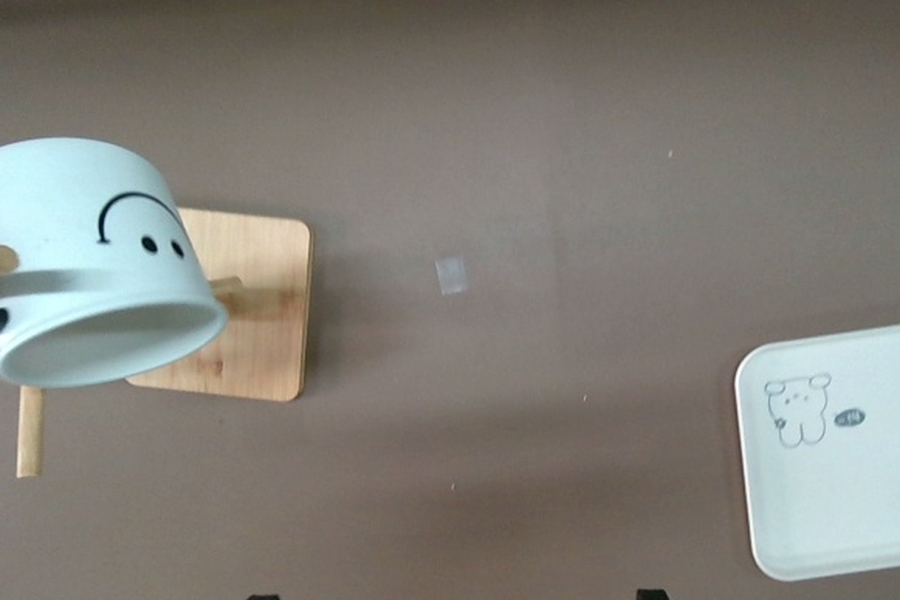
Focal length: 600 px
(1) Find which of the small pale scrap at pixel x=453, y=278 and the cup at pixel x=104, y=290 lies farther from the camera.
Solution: the small pale scrap
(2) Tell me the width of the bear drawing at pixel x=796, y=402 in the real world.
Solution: 50 millimetres
